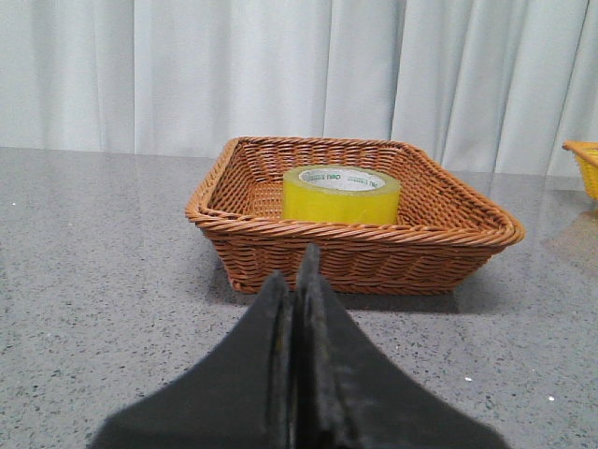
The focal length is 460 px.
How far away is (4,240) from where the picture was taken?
0.42 metres

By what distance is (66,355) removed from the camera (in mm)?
268

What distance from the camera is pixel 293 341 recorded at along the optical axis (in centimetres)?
10.5

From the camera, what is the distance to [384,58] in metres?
0.75

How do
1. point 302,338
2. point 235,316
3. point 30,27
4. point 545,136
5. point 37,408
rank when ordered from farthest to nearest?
point 545,136
point 30,27
point 235,316
point 37,408
point 302,338

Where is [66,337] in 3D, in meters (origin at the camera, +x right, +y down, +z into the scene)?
(-0.144, 0.082, 0.285)

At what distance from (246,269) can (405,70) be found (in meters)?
0.53

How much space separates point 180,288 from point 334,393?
301mm

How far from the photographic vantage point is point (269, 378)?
0.232 feet

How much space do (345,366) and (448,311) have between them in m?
0.29

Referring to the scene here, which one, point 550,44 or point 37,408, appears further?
point 550,44

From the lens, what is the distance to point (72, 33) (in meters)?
0.72

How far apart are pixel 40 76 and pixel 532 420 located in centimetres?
79.8

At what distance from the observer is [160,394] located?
0.07m

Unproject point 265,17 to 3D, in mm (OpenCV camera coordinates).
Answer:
(-53, -291, 719)

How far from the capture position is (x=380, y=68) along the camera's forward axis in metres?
0.75

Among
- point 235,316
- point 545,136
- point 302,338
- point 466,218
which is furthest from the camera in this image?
point 545,136

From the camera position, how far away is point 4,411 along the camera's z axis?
0.737ft

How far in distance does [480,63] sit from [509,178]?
0.643ft

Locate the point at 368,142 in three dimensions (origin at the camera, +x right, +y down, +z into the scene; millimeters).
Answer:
(93, -83, 620)

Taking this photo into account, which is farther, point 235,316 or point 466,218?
point 466,218

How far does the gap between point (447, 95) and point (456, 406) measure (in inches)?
24.36

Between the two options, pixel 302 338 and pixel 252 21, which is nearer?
pixel 302 338
